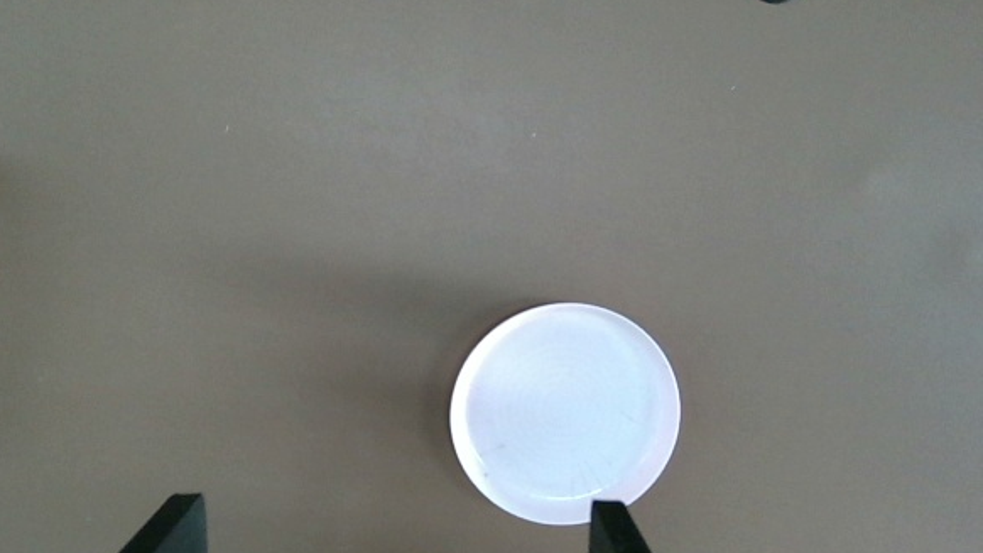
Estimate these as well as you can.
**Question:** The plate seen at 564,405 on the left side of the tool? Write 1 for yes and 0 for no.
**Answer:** 0

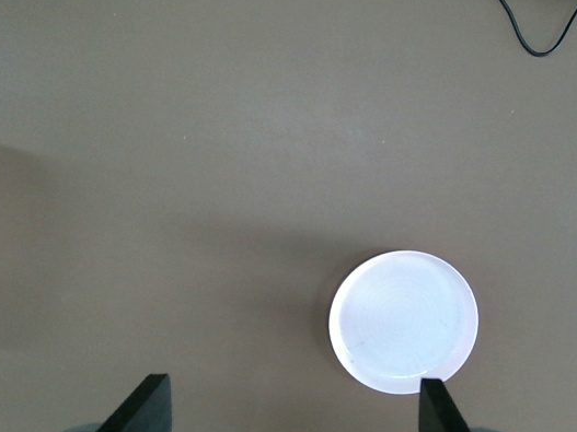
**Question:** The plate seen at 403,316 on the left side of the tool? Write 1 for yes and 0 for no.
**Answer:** 0

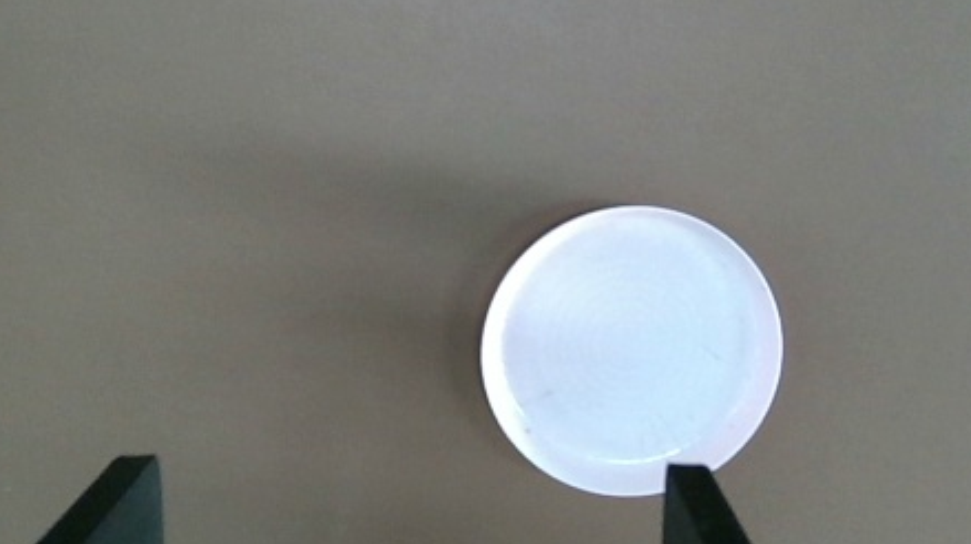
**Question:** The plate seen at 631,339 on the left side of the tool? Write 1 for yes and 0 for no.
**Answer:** 0

